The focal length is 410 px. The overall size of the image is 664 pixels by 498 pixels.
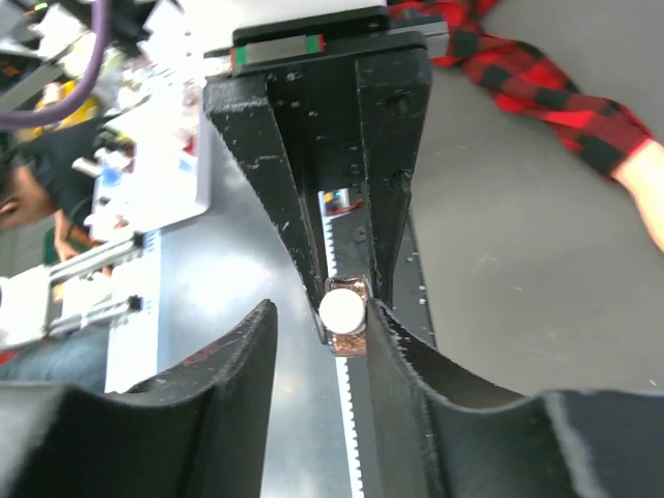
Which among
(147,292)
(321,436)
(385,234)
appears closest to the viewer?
(385,234)

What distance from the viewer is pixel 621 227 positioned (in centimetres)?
41.4

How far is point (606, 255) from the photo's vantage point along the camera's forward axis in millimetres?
414

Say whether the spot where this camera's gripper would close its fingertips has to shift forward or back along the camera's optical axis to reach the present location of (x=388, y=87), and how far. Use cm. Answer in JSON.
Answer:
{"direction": "back", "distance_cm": 3.0}

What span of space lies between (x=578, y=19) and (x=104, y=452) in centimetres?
63.0

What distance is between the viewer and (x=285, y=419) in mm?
537

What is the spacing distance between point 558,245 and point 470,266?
0.312 feet

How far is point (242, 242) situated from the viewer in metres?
0.66

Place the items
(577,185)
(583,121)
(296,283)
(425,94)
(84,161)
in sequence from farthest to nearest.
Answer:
(84,161) → (296,283) → (577,185) → (583,121) → (425,94)

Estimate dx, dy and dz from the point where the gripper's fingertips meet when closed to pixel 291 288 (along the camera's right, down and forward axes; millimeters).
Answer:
(-55, 32, 438)

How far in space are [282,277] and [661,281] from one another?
444 millimetres

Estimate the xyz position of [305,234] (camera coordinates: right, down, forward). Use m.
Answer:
(-0.011, -0.007, 0.163)

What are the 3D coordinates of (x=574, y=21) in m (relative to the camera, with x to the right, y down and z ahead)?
(0.296, -0.282, 0.491)

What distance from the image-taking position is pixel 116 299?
2.391 ft

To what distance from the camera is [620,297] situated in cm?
40.0

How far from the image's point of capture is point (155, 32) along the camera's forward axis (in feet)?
1.33

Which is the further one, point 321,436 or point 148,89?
point 148,89

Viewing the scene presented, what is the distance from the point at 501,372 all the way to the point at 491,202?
0.20 m

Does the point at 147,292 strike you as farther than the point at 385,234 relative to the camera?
Yes

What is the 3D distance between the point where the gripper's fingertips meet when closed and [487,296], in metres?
0.36

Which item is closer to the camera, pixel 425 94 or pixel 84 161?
pixel 425 94

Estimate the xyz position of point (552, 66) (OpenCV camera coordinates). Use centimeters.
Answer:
(25.4, -21.4, 46.4)

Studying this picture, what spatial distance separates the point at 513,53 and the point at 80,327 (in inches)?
33.08

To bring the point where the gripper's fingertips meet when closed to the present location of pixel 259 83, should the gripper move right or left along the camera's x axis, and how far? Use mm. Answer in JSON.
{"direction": "left", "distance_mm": 18}

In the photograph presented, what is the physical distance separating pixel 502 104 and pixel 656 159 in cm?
17.1

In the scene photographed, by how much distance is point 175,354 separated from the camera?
66.2 centimetres

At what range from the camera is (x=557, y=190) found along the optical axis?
1.485ft
